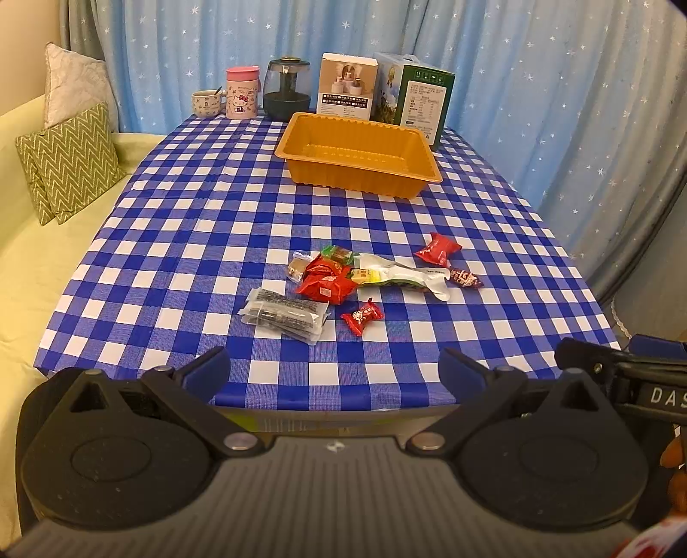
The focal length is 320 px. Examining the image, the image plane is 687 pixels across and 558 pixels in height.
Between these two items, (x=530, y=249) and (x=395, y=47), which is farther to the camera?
(x=395, y=47)

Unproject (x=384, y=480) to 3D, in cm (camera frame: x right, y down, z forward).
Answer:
(0.9, 3.8, 4.9)

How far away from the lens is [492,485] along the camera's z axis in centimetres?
4.3

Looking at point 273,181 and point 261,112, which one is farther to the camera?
point 261,112

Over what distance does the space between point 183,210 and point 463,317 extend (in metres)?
0.42

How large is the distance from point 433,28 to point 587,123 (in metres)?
0.62

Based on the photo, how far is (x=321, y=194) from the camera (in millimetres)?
512

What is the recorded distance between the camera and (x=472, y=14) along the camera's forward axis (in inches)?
26.09

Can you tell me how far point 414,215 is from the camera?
1.651 feet

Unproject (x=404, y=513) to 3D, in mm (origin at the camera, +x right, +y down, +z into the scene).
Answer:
(11, 40, 41)

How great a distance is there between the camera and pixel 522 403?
2.93 inches

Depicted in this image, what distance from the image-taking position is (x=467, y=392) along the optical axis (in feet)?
0.33

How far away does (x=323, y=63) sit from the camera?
0.63m

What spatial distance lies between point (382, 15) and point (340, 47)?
0.22 meters

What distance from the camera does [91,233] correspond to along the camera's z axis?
2.762 feet

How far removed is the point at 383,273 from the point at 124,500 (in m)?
0.36

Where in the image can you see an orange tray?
(360, 157)

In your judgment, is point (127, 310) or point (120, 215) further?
point (120, 215)
